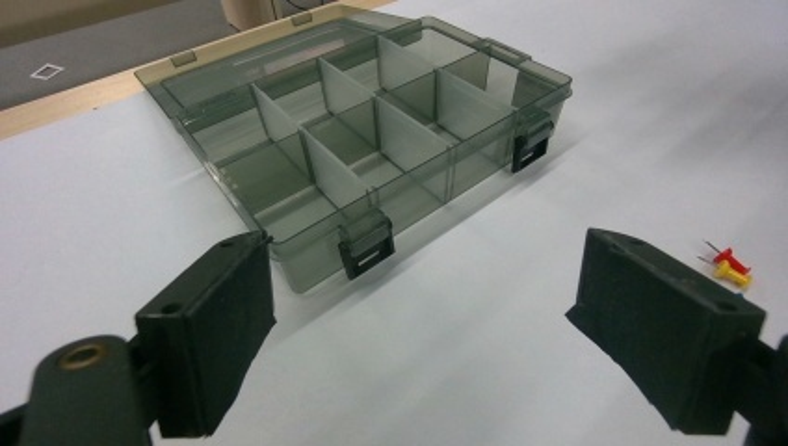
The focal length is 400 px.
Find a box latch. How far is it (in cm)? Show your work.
Pixel: (365, 235)
Opposite edges: (341, 254), (391, 230)
Size in the image = √((391 - 341)² + (254 - 230)²) = 55 px
Physical size ≈ 2.6 cm
Distance = focal length · physical size / size in the image = 400 · 2.6 / 55 = 18.9 cm
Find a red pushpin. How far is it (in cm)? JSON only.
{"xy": [723, 255], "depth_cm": 19.5}
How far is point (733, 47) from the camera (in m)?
0.35
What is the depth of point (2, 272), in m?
0.21
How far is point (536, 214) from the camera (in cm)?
22.3
